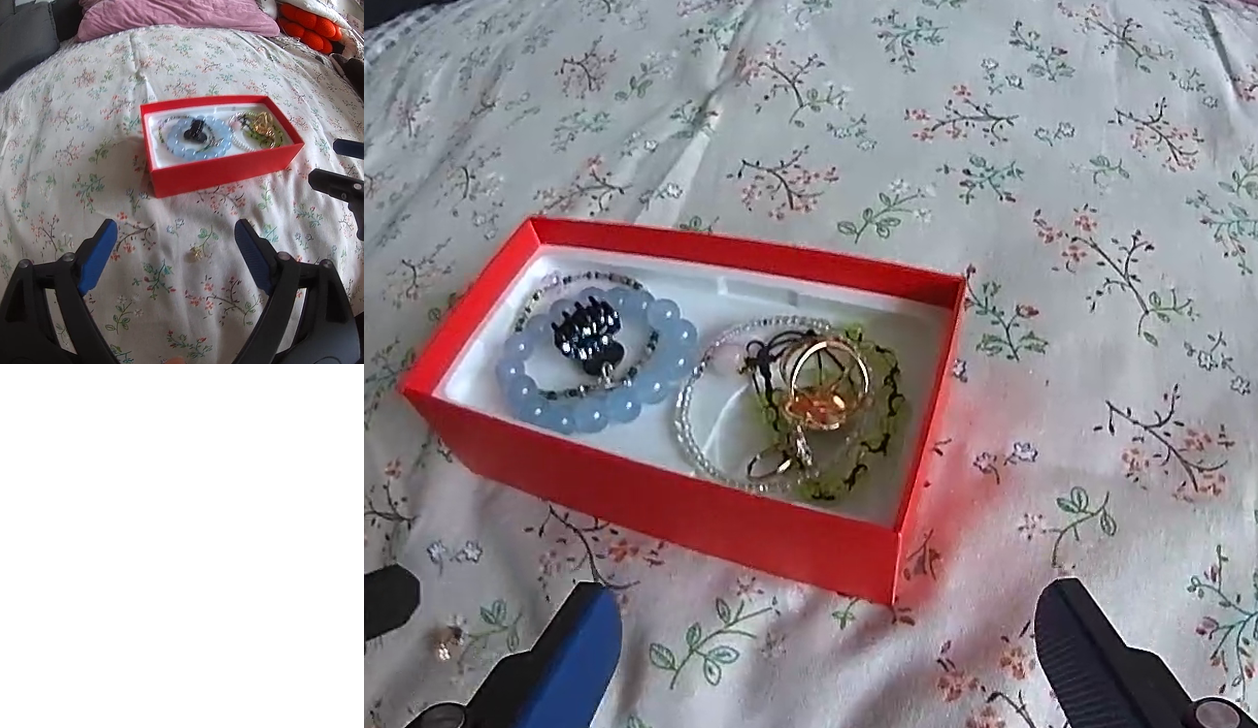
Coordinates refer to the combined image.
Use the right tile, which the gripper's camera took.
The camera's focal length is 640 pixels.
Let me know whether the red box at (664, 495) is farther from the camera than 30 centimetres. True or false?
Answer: False
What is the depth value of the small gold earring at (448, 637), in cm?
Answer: 19.3 centimetres
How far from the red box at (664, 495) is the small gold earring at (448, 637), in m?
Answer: 0.113 metres
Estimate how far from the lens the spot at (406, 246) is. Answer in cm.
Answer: 33.2 centimetres
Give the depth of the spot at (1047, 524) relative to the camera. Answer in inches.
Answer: 7.7 inches
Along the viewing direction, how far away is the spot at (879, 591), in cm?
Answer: 18.1 centimetres
